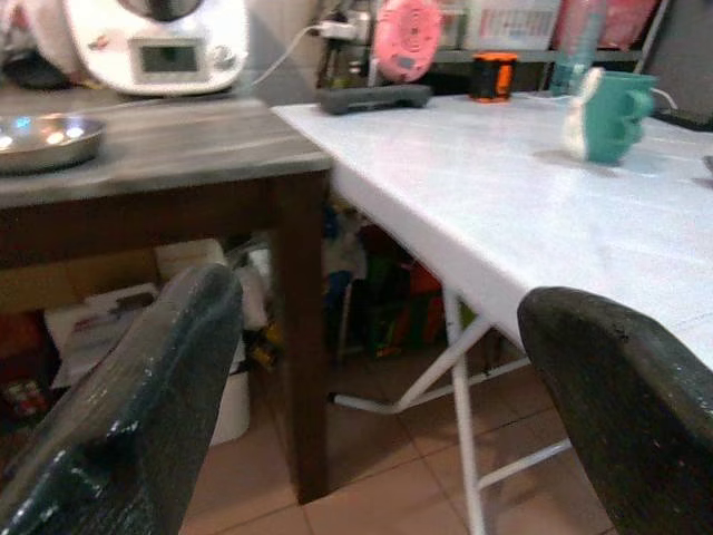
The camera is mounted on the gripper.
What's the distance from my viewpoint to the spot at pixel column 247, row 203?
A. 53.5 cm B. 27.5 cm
A. 53.5 cm
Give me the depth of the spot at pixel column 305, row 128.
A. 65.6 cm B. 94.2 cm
A. 65.6 cm
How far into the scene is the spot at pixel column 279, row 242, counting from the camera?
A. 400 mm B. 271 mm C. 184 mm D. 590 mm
D. 590 mm
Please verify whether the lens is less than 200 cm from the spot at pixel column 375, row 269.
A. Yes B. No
A. Yes
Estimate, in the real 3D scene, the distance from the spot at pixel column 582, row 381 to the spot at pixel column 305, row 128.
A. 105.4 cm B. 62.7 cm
B. 62.7 cm
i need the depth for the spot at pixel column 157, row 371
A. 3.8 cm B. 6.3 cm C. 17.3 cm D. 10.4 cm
B. 6.3 cm
